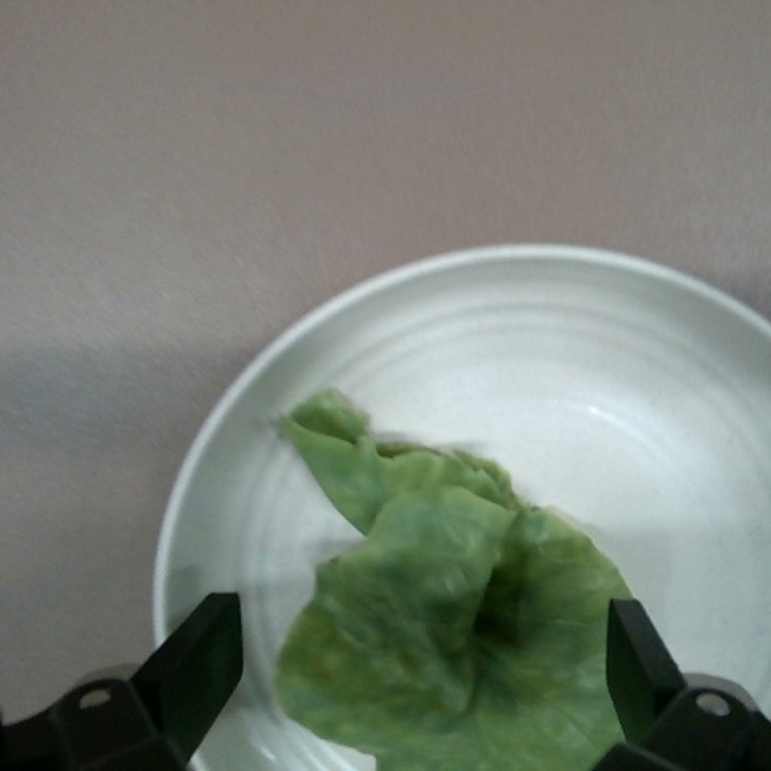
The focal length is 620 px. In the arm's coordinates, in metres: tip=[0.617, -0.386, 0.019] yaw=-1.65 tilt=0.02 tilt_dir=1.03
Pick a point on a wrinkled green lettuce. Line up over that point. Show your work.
Wrinkled green lettuce: pixel (445, 620)
Going straight down, the gripper lands at: (427, 618)
Offset right in the picture ≈ 0.005 m
Offset up in the picture ≈ -0.001 m
Picture right, in the arm's axes = (cos(yaw), sin(yaw)) = (cos(-1.65), sin(-1.65)) = (-0.079, -0.997)
Picture up, in the arm's axes = (-sin(yaw), cos(yaw)) = (0.997, -0.079)
Move = offset right × picture right + offset up × picture up = 0.005 × (-0.079, -0.997) + (-0.001) × (0.997, -0.079) = (-0.001, -0.005) m
Goal = tip + move = (0.617, -0.386) + (-0.001, -0.005) = (0.616, -0.391) m
Length of the move = √((-0.001)² + (-0.005)²) = 0.005 m
Lined up before moving (within 0.02 m)? 0.005 < 0.02, so yes
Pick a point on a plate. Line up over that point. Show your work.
Plate: pixel (747, 452)
Going straight down, the gripper lands at: (427, 618)
Offset right in the picture ≈ 0.090 m
Offset up in the picture ≈ 0.043 m
Picture right, in the arm's axes = (cos(yaw), sin(yaw)) = (cos(-1.65), sin(-1.65)) = (-0.079, -0.997)
Picture up, in the arm's axes = (-sin(yaw), cos(yaw)) = (0.997, -0.079)
Move = offset right × picture right + offset up × picture up = 0.090 × (-0.079, -0.997) + 0.043 × (0.997, -0.079) = (0.036, -0.093) m
Goal = tip + move = (0.617, -0.386) + (0.036, -0.093) = (0.653, -0.479) m
Length of the move = √(0.036² + (-0.093)²) = 0.100 m
Lined up before moving (within 0.02 m)? 0.100 ≥ 0.02, so no
